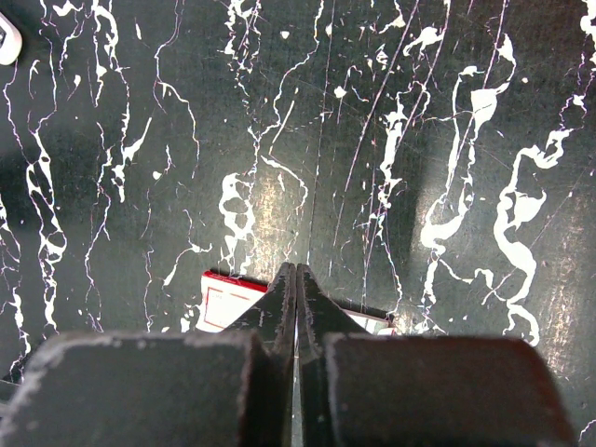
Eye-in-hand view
Range to the spot at [386, 142]? -> Roughly 215 mm
Give an estimate of the distance between the spot at [90, 213] and the spot at [567, 69]. -> Roughly 317 mm
The spot at [90, 213]: less than 100 mm from camera? (yes/no) -> No
Which one is closer to the lens, the spot at [493, 223] or the spot at [101, 322], in this image? -> The spot at [493, 223]
What is the depth value of the spot at [567, 69]? -> Roughly 188 mm
